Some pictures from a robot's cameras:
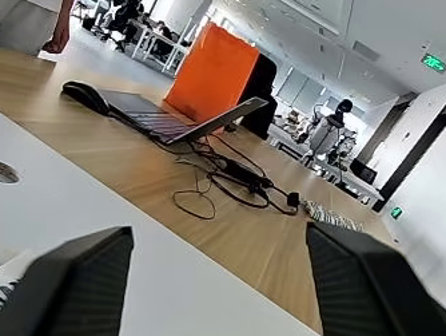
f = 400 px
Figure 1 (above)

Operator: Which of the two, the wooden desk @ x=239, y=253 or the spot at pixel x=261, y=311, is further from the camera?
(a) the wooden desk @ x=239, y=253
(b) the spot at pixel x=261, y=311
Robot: (a)
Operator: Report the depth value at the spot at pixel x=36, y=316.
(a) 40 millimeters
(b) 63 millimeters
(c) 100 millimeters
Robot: (b)
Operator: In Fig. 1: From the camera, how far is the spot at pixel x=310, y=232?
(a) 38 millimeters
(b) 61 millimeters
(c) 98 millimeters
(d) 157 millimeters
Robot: (c)
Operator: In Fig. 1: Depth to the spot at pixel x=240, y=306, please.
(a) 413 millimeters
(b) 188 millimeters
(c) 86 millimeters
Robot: (a)
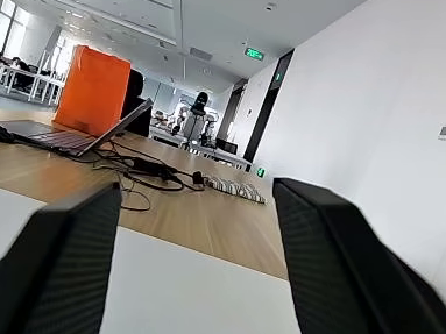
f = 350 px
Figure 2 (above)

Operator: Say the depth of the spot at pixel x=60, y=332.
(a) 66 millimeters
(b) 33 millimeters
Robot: (a)
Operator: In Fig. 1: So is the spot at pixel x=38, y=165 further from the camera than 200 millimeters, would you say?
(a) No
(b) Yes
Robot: (b)
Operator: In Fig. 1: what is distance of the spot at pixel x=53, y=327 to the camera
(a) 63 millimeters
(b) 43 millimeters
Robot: (a)
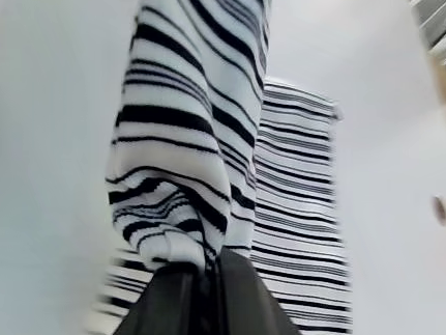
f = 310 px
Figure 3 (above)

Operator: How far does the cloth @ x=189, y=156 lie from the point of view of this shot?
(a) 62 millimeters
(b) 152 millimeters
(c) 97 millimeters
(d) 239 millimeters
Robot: (c)
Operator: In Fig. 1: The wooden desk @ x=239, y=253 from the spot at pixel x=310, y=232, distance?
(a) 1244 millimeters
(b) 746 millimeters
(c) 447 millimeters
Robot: (c)
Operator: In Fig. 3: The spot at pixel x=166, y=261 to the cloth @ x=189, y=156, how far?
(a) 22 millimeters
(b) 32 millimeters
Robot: (b)
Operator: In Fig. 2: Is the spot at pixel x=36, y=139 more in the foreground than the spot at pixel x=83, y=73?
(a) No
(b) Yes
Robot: (b)
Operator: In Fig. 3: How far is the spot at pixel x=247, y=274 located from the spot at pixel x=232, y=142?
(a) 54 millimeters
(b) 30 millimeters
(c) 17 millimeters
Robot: (a)
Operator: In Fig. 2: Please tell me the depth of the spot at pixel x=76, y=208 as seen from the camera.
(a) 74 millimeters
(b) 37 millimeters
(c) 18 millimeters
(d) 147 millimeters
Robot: (a)
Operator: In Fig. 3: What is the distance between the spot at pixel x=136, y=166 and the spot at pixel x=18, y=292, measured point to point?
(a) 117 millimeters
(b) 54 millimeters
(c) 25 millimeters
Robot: (a)
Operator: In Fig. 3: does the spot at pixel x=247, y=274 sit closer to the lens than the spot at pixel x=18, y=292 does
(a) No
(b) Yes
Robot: (b)
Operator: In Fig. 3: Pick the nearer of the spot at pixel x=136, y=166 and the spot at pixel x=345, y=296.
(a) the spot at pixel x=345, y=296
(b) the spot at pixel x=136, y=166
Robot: (b)
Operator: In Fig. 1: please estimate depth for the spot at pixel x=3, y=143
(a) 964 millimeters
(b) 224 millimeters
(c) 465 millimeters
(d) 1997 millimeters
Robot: (c)
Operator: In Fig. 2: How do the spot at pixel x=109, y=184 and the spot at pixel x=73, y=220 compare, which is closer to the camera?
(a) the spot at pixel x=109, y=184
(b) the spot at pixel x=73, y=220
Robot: (b)
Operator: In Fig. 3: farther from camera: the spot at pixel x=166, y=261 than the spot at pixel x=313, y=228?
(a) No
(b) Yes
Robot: (a)
